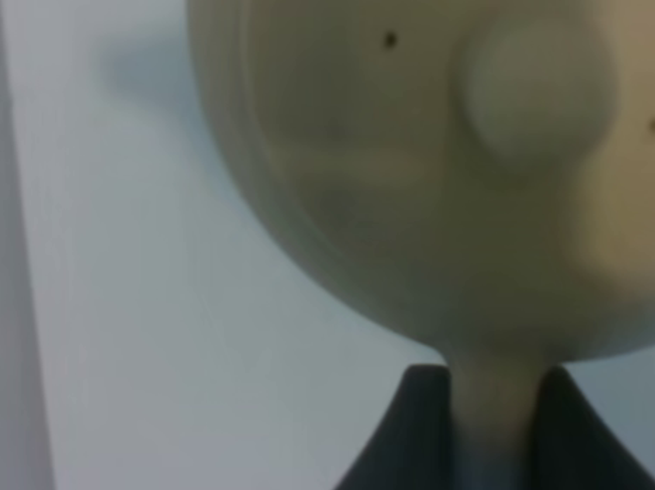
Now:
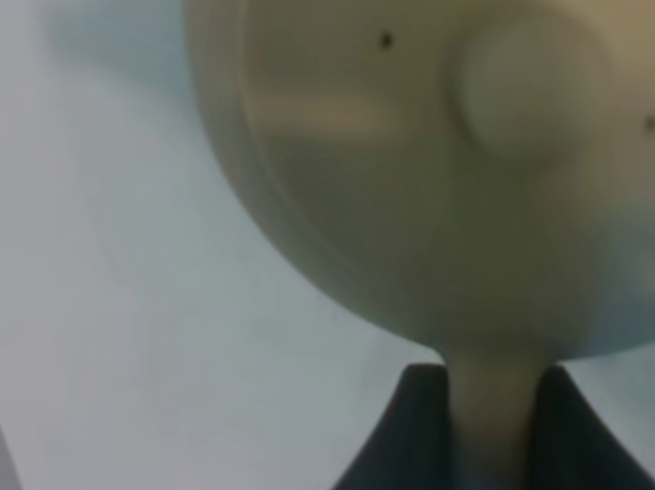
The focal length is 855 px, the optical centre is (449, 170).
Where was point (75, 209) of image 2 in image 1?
[200, 354]
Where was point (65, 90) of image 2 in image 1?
[218, 247]
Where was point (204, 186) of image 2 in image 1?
[333, 356]
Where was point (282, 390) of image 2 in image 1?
out of view
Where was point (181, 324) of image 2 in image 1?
[280, 480]
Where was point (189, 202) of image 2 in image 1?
[315, 367]
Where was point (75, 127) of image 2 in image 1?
[219, 281]
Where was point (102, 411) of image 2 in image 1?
out of view
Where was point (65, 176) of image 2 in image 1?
[198, 323]
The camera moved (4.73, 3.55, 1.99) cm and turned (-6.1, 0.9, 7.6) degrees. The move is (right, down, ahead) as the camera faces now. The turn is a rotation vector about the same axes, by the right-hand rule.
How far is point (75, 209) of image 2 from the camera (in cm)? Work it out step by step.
Same point in image 1: (200, 354)
Lens distortion: small
Without the rotation = (200, 354) rotated by (6.1, -0.9, -7.6) degrees = (210, 293)
Parallax in x = 210 − 75 = 135 px
Pixels from centre = 210 − 449 = -239 px
Depth = (focal length × move right − pixels from centre × move ahead) / parallax = (855 × 4.73 − (-239) × 1.99) / 135 = (4044.15 − (-475.61)) / 135 = 4519.76 / 135 = 33.5 cm
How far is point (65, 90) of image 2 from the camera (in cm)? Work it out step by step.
Same point in image 1: (218, 247)
Lens distortion: small
Without the rotation = (218, 247) rotated by (6.1, -0.9, -7.6) degrees = (211, 187)
Parallax in x = 211 − 65 = 146 px
Pixels from centre = 211 − 449 = -238 px
Depth = (focal length × move right − pixels from centre × move ahead) / parallax = (855 × 4.73 − (-238) × 1.99) / 146 = (4044.15 − (-473.62)) / 146 = 4517.77 / 146 = 30.9 cm
